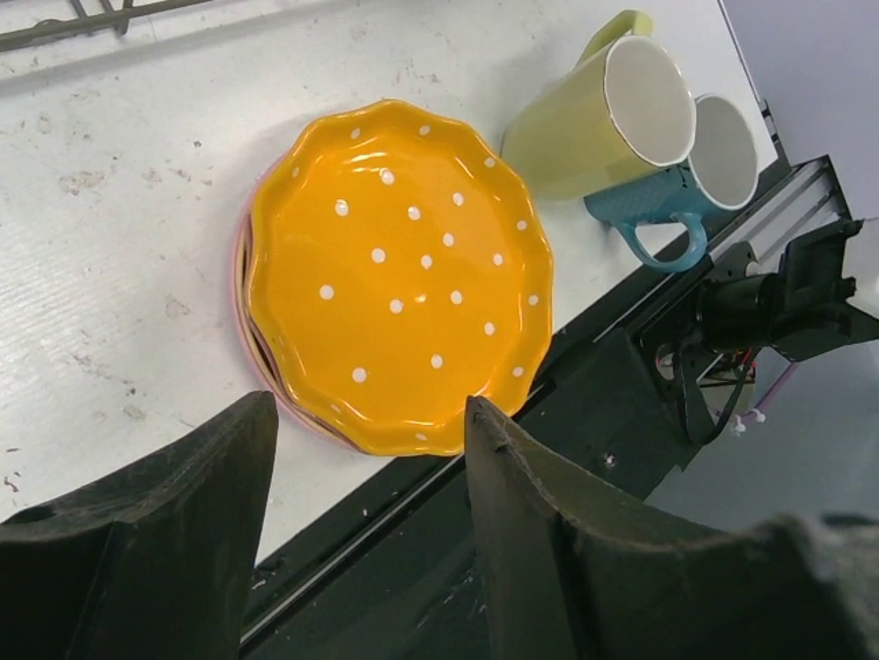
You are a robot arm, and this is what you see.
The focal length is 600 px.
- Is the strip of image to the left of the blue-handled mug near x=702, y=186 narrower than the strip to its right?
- no
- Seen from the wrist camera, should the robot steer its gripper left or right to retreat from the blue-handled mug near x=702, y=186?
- left
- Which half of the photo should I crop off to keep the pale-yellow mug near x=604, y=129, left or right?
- left
